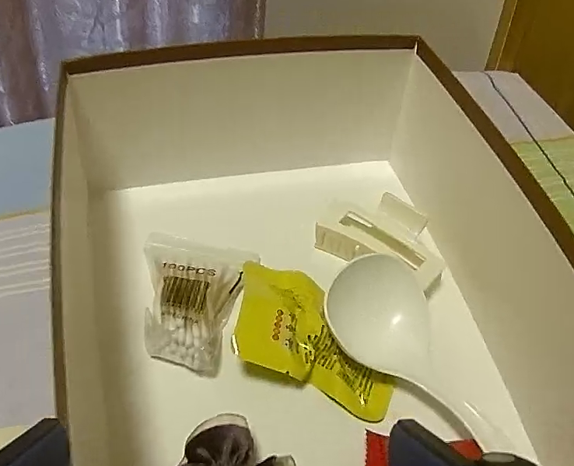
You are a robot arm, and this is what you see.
The distance from the camera to the surface at [146, 395] is 304 millimetres.
Depth comparison of the surface at [197, 166] and the surface at [477, 176]: the farther is the surface at [197, 166].
The distance between the lens and the surface at [330, 345] is 317 millimetres.
Relative to the camera, the surface at [351, 177] is deeper than the surface at [507, 439] by 138 millimetres.
Measured in 3D, the distance from the surface at [507, 439] to the surface at [197, 166] is 277 millimetres.
Looking through the camera, the surface at [293, 181] is about 430 millimetres away.
